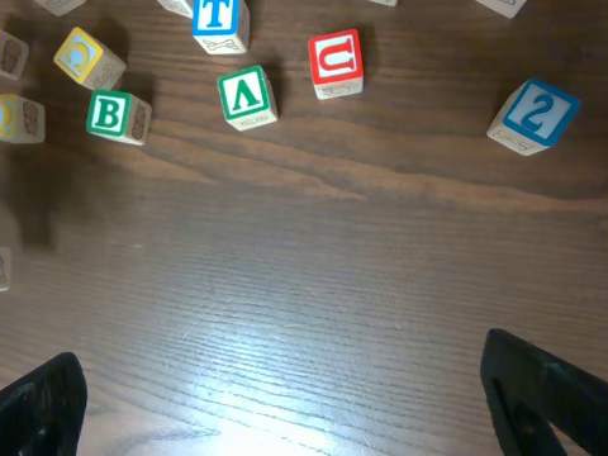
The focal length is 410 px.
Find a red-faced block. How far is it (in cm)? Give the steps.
Location: (333, 50)
Endpoints: (312, 68), (362, 60)
Size in pixels = sqrt((362 - 312)**2 + (68 - 60)**2) = 51 px
True size ~ 3.0 cm
Depth = focal length * true size / size in pixels = 410 * 3.0 / 51 = 24.1 cm
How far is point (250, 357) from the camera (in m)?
0.290
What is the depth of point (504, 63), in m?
0.254
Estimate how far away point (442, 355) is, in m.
0.263
